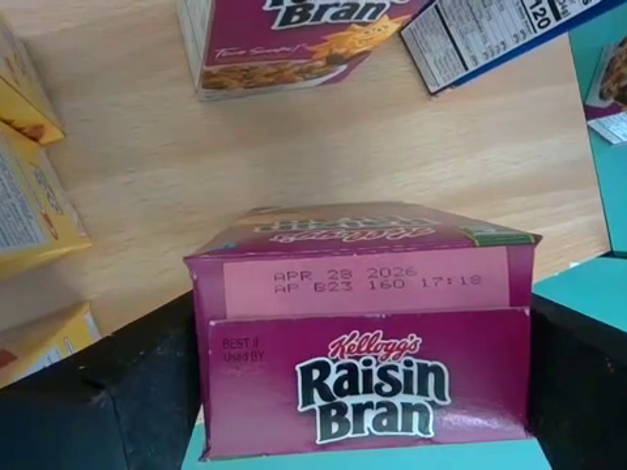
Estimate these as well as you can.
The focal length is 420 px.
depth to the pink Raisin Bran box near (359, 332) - 8.6 cm
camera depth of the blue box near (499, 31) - 17.6 cm
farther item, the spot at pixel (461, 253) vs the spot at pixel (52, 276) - The spot at pixel (52, 276)
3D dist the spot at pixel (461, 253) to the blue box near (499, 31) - 13.6 cm
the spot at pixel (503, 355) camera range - 8.7 cm
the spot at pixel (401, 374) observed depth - 8.7 cm
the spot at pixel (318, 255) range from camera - 8.6 cm
